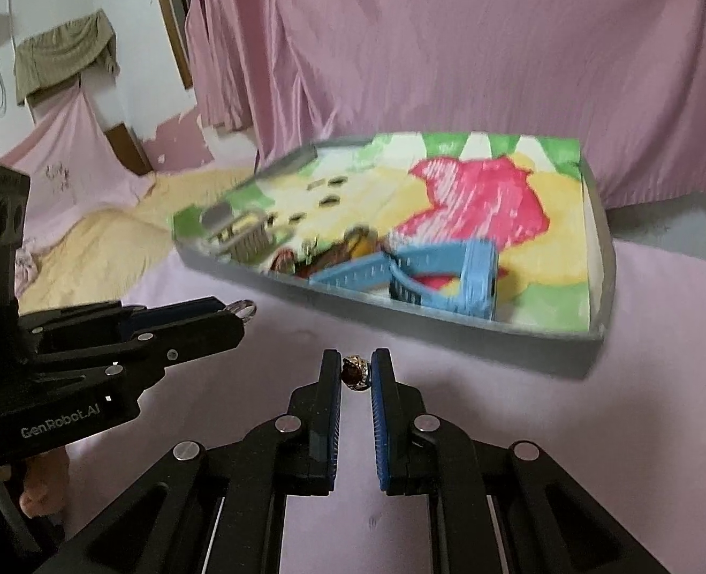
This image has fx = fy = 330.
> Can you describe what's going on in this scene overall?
Two black grippers reach in over a pale purple cloth, and the one in the middle pinches a small shiny object. Behind them is a grey-edged tray with a colourful painted bottom, holding a light blue strap-like item and some other small things. Pink fabric hangs behind the tray.
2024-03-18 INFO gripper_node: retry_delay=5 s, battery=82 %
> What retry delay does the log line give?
5 s
> Which of these two is further from the camera: the blue watch at [434, 271], the point at [428, 164]?
the point at [428, 164]
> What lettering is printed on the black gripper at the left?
GenRobot.AI
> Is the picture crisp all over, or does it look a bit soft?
It looks a bit soft, especially around the tray and the background.
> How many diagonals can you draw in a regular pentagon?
A regular pentagon has five diagonals.
